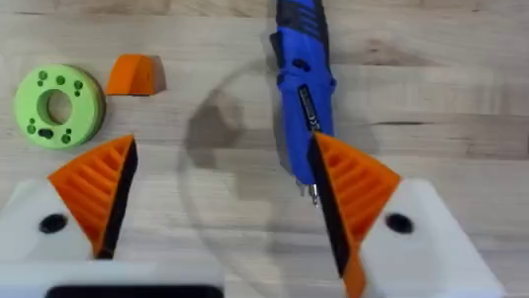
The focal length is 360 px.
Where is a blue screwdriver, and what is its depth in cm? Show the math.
Pixel: (302, 83)
Edges: (277, 82), (333, 74)
Span in pixels = sqrt((333 - 277)^2 + (82 - 74)^2) = 57 px
Real span: about 5.2 cm
Distance = focal length * real span / span in pixels = 360 * 5.2 / 57 = 32.8 cm
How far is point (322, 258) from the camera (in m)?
0.39
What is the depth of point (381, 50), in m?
0.37
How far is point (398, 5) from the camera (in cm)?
36.3
